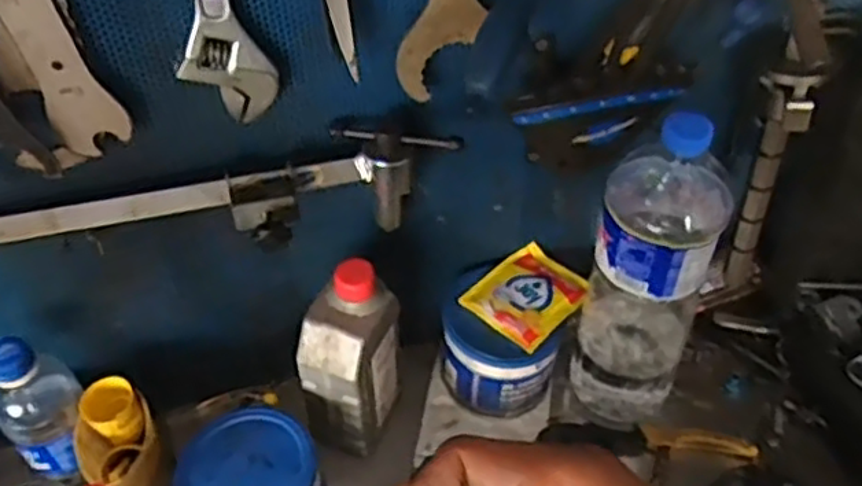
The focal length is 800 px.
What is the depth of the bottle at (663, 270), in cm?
63.5
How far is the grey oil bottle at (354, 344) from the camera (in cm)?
64.7
